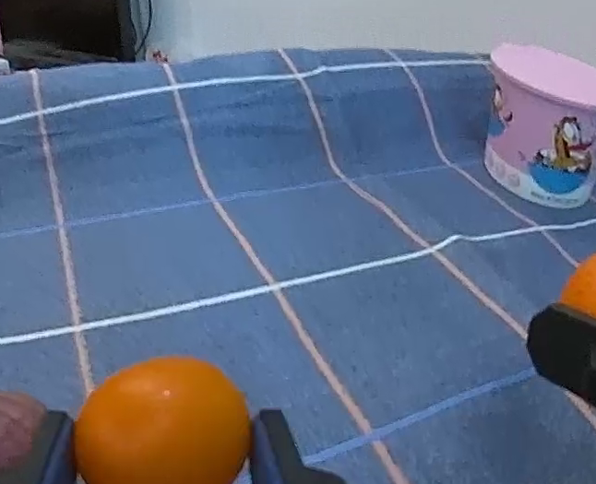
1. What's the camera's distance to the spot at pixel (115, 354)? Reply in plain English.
The distance from the camera to the spot at pixel (115, 354) is 21.0 centimetres.
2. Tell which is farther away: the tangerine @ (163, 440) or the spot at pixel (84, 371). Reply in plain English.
Of the tangerine @ (163, 440) and the spot at pixel (84, 371), the one sitting further away is the spot at pixel (84, 371).
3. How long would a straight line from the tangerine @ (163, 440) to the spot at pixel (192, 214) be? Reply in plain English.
As the crow flies, the tangerine @ (163, 440) to the spot at pixel (192, 214) is 21.9 centimetres.
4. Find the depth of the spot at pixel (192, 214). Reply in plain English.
The camera is separated from the spot at pixel (192, 214) by 30.9 centimetres.
